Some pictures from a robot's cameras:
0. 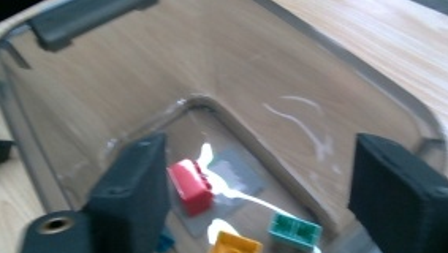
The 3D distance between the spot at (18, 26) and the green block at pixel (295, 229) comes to 9.0 inches.
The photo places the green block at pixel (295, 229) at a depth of 9.3 inches.
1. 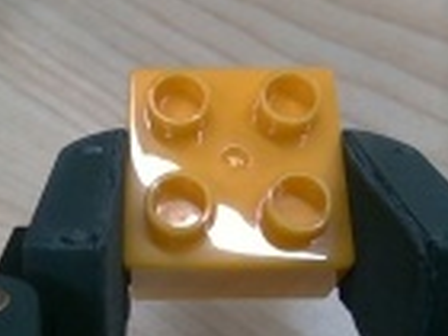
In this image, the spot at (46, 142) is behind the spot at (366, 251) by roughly 3.0 inches.
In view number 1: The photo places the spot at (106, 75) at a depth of 6.9 inches.
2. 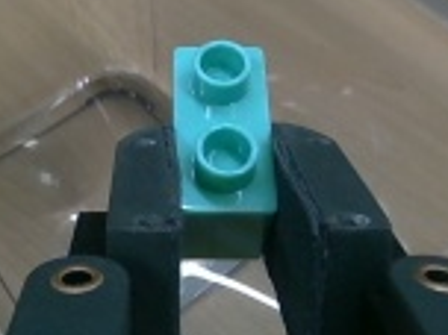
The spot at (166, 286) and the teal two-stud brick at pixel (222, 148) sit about 1.2 inches from each other.
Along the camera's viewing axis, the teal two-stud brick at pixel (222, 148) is 4.0 inches out.
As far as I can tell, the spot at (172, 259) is 3.1 inches from the camera.
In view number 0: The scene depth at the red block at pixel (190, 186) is 9.8 inches.
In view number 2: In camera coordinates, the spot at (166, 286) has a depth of 3.1 inches.
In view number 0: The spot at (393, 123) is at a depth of 6.8 inches.
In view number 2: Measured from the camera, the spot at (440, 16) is 6.5 inches away.
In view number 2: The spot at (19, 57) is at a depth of 11.5 inches.
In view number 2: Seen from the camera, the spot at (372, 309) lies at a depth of 3.1 inches.
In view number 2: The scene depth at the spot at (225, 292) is 10.1 inches.
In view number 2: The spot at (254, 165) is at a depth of 3.8 inches.
